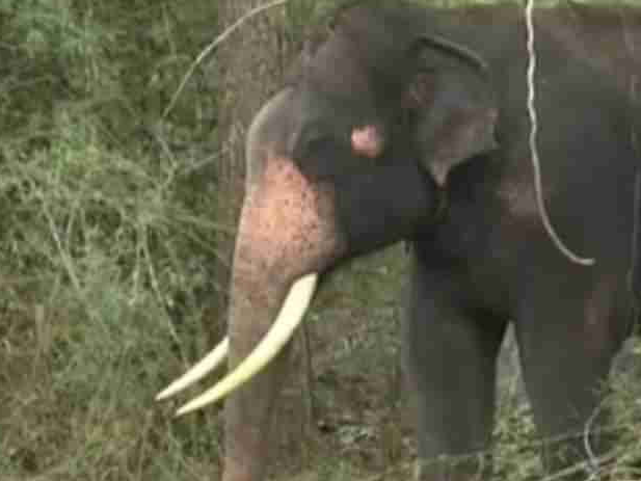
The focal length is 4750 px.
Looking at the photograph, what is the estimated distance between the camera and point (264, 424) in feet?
49.6

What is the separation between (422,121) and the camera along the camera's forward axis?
15.8 m

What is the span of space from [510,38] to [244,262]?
1.61 metres

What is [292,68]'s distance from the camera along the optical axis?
16346 millimetres

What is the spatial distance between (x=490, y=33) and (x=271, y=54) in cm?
279

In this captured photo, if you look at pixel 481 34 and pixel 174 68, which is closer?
pixel 481 34

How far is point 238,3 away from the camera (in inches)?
748

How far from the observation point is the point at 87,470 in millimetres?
18122

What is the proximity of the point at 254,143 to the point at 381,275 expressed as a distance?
5.01 meters

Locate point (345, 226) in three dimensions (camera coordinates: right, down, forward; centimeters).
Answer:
(8, -4, 1552)

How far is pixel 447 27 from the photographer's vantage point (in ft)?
53.4

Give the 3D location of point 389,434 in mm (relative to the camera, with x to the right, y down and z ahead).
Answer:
(291, 824, 20119)

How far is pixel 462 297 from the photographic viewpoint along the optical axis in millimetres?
16325

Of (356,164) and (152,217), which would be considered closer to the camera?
(356,164)

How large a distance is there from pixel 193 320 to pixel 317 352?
1805mm

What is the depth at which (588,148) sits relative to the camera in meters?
16.1

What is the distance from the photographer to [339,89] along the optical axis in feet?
51.2

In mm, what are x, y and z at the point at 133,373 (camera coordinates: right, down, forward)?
(-718, 510, 18234)

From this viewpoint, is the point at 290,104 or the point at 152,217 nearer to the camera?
the point at 290,104

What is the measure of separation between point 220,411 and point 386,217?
3.19 metres

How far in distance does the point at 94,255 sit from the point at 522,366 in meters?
2.72
